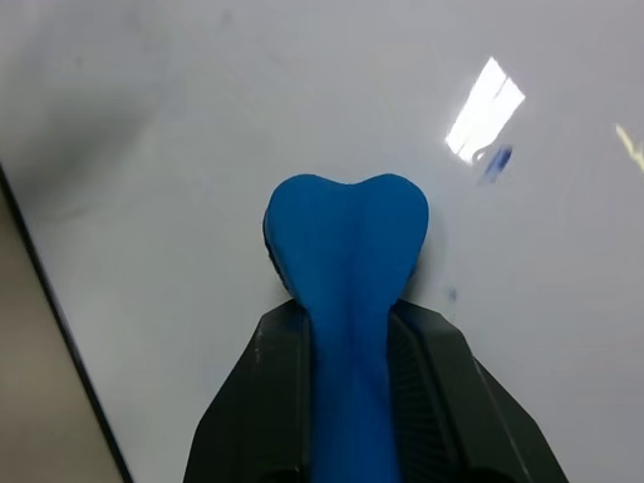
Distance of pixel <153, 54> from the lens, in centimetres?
15.7 cm
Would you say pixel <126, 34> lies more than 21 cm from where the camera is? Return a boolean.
False
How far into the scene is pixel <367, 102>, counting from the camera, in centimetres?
12.8 cm
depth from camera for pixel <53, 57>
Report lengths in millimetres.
176 mm
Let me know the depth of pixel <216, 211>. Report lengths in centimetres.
14.3 cm
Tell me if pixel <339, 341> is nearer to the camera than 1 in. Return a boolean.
False
